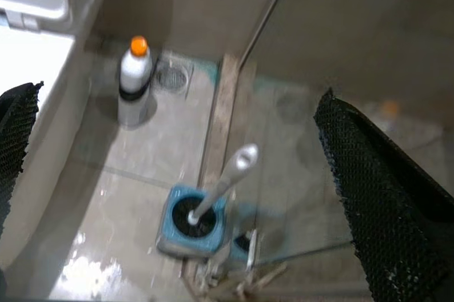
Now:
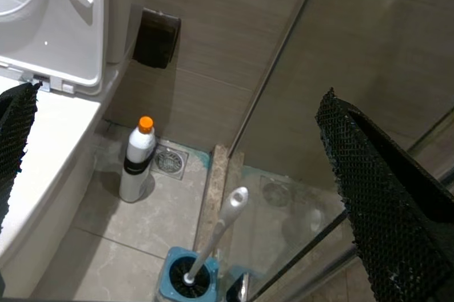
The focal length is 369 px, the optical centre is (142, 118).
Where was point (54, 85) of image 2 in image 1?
[13, 21]
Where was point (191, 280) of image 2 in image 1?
[196, 219]
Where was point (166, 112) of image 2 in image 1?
[166, 23]
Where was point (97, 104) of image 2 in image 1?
[71, 39]
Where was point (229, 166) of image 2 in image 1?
[238, 81]
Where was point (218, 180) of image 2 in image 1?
[226, 98]
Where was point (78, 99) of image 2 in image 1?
[46, 35]
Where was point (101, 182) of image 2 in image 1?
[98, 108]
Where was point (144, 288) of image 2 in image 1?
[149, 218]
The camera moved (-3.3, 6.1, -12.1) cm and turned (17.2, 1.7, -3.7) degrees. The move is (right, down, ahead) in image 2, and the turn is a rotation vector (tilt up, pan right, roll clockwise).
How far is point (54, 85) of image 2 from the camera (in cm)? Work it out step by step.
Same point in image 1: (13, 21)
Lens distortion: small
Corrected for the turn = (13, 21) rotated by (-17.2, -1.7, 3.7) degrees = (8, 125)
Disparity in x = 8 - 54 = -46 px
Pixels from centre = 8 - 142 = -134 px
Depth = (focal length * move right - pixels from centre * move ahead) / disparity = (369 * (-3.3) - (-134) * (-12.1)) / (-46) = (-1217.7 - 1621.4) / (-46) = -2839.1 / (-46) = 61.7 cm
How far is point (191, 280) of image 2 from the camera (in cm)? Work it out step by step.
Same point in image 1: (196, 219)
Lens distortion: small
Corrected for the turn = (196, 219) rotated by (-17.2, -1.7, 3.7) degrees = (180, 356)
Disparity in y = 356 - 280 = 76 px
Pixels from centre = 356 - 118 = 238 px
Depth = (focal length * move down - pixels from centre * move ahead) / disparity = (369 * 6.1 - 238 * (-12.1)) / 76 = (2250.9 - (-2879.8)) / 76 = 5130.7 / 76 = 67.5 cm
